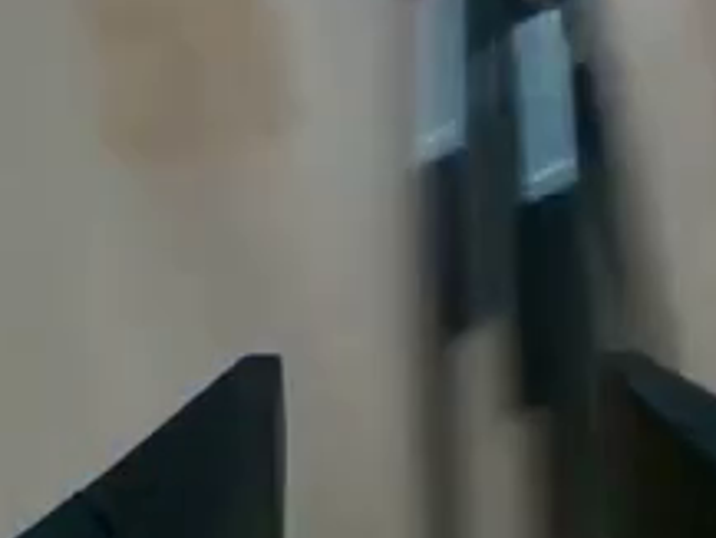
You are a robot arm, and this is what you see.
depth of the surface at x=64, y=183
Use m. 0.229 metres
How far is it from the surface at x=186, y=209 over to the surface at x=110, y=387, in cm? 4.0 centimetres
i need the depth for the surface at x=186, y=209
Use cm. 22.8 centimetres
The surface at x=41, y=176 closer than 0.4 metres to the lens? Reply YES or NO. YES
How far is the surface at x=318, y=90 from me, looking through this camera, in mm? 235 millimetres
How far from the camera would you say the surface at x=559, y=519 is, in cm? 21.5 centimetres
